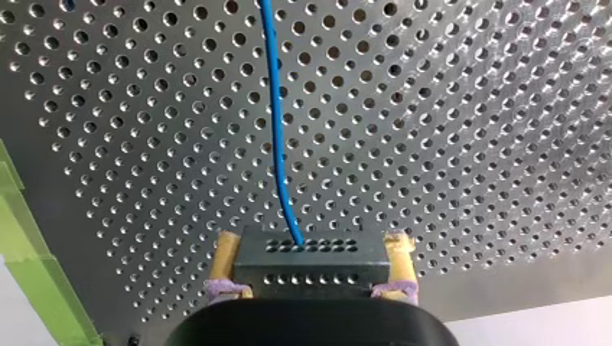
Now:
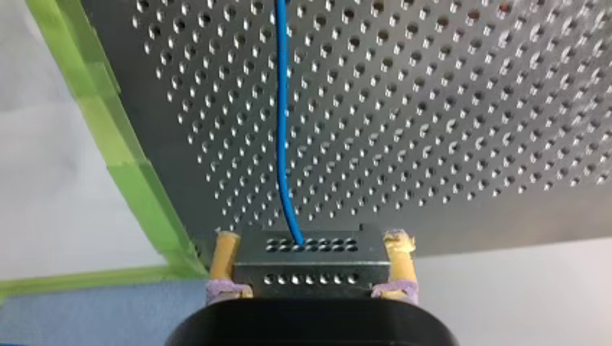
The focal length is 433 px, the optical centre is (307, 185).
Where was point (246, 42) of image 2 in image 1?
[160, 145]
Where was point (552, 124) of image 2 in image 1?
[443, 219]
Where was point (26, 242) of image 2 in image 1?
out of view
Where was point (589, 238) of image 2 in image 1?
[483, 314]
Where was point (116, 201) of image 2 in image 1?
[15, 296]
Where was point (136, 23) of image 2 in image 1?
[44, 125]
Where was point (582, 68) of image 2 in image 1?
[465, 174]
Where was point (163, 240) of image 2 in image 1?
[68, 334]
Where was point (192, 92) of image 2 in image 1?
[103, 190]
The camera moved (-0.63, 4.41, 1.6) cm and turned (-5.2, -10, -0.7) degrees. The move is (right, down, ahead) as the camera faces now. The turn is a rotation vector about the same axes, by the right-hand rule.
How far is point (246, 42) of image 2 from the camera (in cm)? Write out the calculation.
Same point in image 1: (160, 145)
Lens distortion: small
Corrected for the turn = (160, 145) rotated by (5.2, 10, 0.7) degrees = (240, 106)
Parallax in y = 106 - 42 = 64 px
Pixels from centre = 106 - 185 = -79 px
Depth = (focal length * move down - pixels from centre * move ahead) / parallax = (433 * 4.41 - (-79) * 1.6) / 64 = (1909.53 - (-126.4)) / 64 = 2035.93 / 64 = 31.8 cm
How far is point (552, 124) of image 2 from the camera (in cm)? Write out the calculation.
Same point in image 1: (443, 219)
Lens distortion: small
Corrected for the turn = (443, 219) rotated by (5.2, 10, 0.7) degrees = (531, 183)
Parallax in y = 183 - 124 = 59 px
Pixels from centre = 183 - 185 = -2 px
Depth = (focal length * move down - pixels from centre * move ahead) / parallax = (433 * 4.41 - (-2) * 1.6) / 59 = (1909.53 - (-3.2)) / 59 = 1912.73 / 59 = 32.4 cm
